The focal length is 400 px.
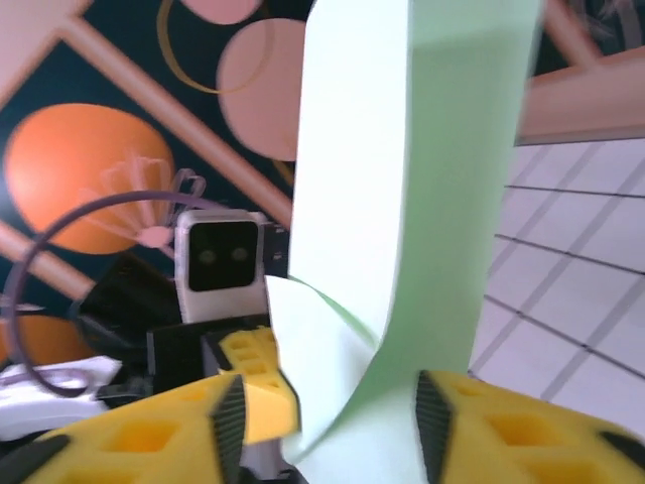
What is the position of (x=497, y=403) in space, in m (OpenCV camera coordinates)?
(0.032, 0.029, 0.072)

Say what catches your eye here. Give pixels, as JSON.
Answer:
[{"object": "curled sheet", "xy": [403, 202]}]

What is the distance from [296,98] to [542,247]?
0.49 m

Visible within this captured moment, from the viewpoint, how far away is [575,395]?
1.284 feet

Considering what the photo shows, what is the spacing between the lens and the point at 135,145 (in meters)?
0.69

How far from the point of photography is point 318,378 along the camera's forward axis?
5.59 inches

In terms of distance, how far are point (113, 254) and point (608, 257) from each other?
0.76m

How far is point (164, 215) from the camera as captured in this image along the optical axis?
718mm

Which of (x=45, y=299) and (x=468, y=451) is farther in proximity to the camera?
(x=45, y=299)

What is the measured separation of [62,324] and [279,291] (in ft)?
2.43

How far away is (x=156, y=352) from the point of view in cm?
21.0

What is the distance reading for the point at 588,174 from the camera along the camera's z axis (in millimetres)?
577

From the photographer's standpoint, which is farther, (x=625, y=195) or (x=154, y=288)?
(x=625, y=195)

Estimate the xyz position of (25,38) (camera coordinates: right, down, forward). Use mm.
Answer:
(-465, -325, 619)

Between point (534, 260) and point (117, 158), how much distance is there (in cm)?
68.3

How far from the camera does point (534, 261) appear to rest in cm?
54.9

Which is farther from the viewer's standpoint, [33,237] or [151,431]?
[33,237]

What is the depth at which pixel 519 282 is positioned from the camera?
54.5 cm
